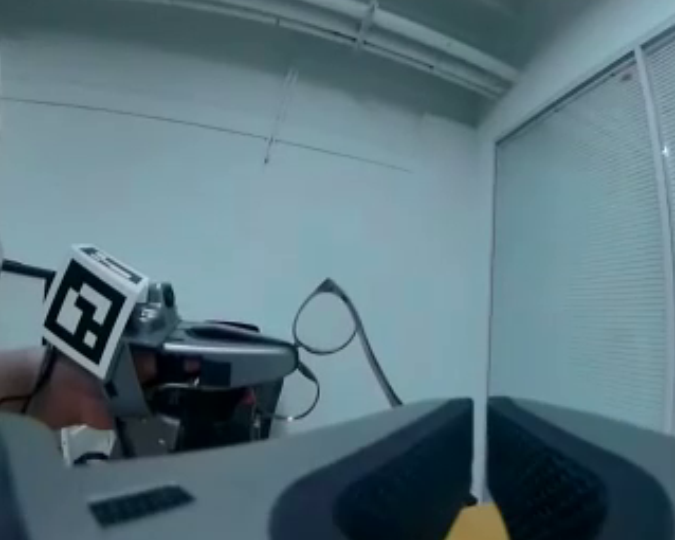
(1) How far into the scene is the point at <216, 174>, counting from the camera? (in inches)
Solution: approximately 74.4 inches
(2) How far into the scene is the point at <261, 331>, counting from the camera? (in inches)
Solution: approximately 71.8 inches
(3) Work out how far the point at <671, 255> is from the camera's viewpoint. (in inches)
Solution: approximately 24.1 inches
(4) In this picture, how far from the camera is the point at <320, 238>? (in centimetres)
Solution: approximately 189.3 centimetres
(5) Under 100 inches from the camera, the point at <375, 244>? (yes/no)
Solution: yes
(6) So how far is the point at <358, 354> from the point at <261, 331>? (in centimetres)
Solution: approximately 53.7 centimetres
